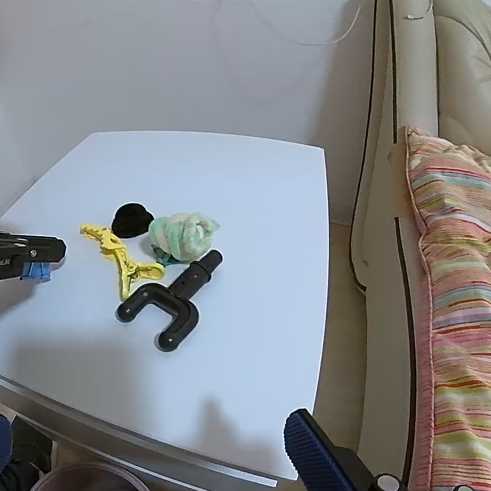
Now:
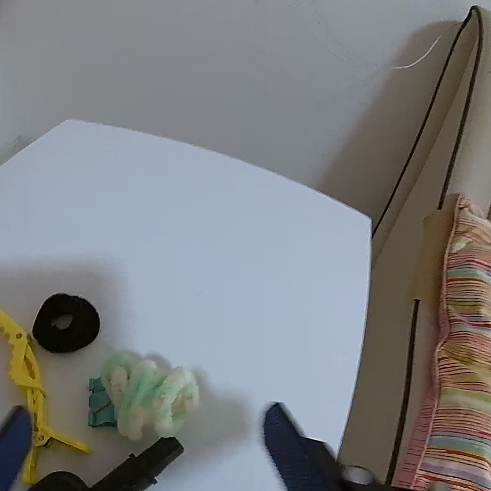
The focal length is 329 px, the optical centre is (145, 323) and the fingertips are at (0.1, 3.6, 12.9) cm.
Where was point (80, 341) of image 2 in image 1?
[143, 225]
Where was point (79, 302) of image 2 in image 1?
[138, 206]
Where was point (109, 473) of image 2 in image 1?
[179, 275]
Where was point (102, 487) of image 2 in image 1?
[176, 281]
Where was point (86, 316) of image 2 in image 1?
[143, 214]
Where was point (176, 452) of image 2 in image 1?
[218, 259]
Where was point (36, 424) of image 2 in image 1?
[125, 263]
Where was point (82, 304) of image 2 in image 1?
[140, 207]
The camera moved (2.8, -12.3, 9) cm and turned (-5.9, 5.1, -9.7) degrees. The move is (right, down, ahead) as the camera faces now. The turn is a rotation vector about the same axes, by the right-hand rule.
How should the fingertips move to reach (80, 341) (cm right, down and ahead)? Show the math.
Match in image 1: (143, 225)
Lens distortion: small
Without the rotation = (143, 225) rotated by (5.9, -5.1, 9.7) degrees = (133, 185)
Disparity in y = 185 - 341 = -156 px
Pixels from centre = 185 - 323 = -138 px
Depth = (focal length * move down - pixels from centre * move ahead) / disparity = (329 * (-12.3) - (-138) * 9) / (-156) = (-4046.7 - (-1242)) / (-156) = -2804.7 / (-156) = 18.0 cm
Right of the camera = (x - centre x) * depth / focal length = (80 - 145) * 18.0 / 329 = -3.6 cm
Down from the camera = (y - centre y) * depth / focal length = (341 - 323) * 18.0 / 329 = 1.0 cm
Offset = (right, down, depth) - fingertips = (-3.6, 1.0, 18.0) - (0.1, 3.6, 12.9) = (-3.7, -2.6, 5.1) cm
Would the fingertips close on that exact spot? no
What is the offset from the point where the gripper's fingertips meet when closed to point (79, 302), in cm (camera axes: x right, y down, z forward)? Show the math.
Match in image 1: (138, 206)
Lens distortion: small
Without the rotation = (138, 206) rotated by (5.9, -5.1, 9.7) degrees = (132, 164)
Disparity in y = 164 - 302 = -138 px
Pixels from centre = 164 - 323 = -159 px
Depth = (focal length * move down - pixels from centre * move ahead) / disparity = (329 * (-12.3) - (-159) * 9) / (-138) = (-4046.7 - (-1431)) / (-138) = -2615.7 / (-138) = 19.0 cm
Right of the camera = (x - centre x) * depth / focal length = (79 - 145) * 19.0 / 329 = -3.8 cm
Down from the camera = (y - centre y) * depth / focal length = (302 - 323) * 19.0 / 329 = -1.2 cm
Offset = (right, down, depth) - fingertips = (-3.8, -1.2, 19.0) - (0.1, 3.6, 12.9) = (-3.9, -4.8, 6.1) cm
Would the fingertips close on that exact spot? no
